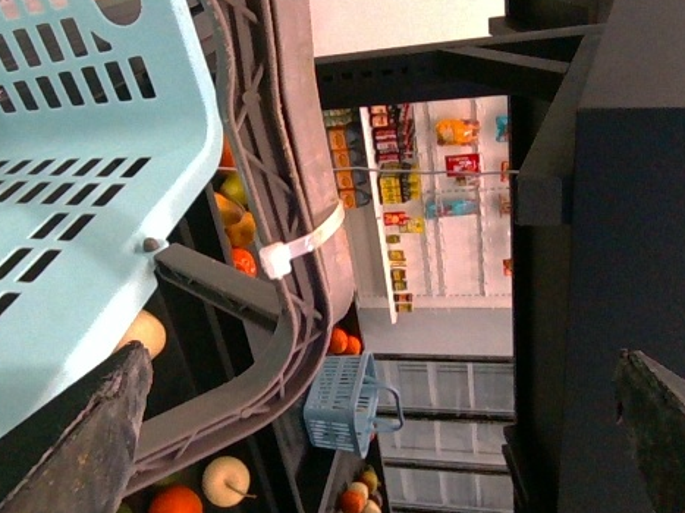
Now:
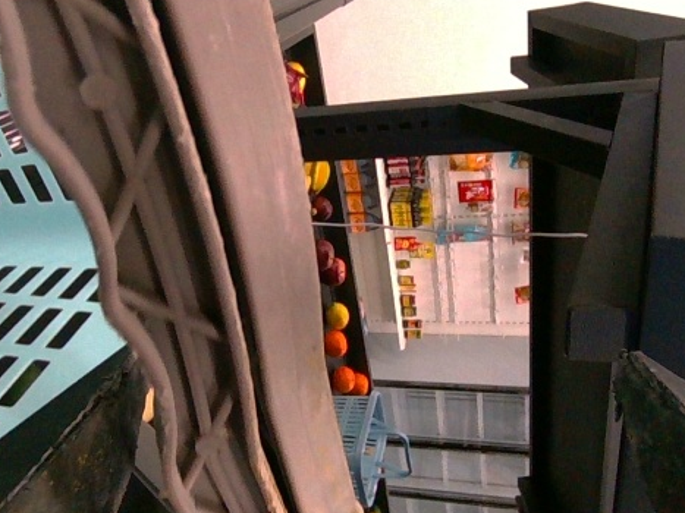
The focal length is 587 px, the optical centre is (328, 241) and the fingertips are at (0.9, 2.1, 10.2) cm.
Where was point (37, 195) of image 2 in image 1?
[71, 99]
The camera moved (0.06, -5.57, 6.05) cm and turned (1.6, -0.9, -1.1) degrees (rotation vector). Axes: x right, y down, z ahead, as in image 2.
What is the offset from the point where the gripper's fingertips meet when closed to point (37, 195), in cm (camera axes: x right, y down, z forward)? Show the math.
In image 1: (71, 99)
Lens distortion: small
With the camera's turn undone = (71, 99) rotated by (-1.6, 0.9, 1.1) degrees = (86, 112)
Parallax in y = 112 − 195 = -83 px
Pixels from centre = 112 − 241 = -129 px
Depth = (focal length × move down − pixels from centre × move ahead) ÷ parallax = (587 × (-5.57) − (-129) × 6.05) ÷ (-83) = (-3269.59 − (-780.45)) ÷ (-83) = -2489.14 ÷ (-83) = 30.0 cm
Right of the camera = (x − centre x) × depth ÷ focal length = (37 − 328) × 30.0 ÷ 587 = -14.9 cm
Down from the camera = (y − centre y) × depth ÷ focal length = (195 − 241) × 30.0 ÷ 587 = -2.4 cm
From the fingertips = (right, down, depth) − fingertips = (-14.9, -2.4, 30.0) − (0.9, 2.1, 10.2) = (-15.8, -4.5, 19.8) cm
Between the fingers? no
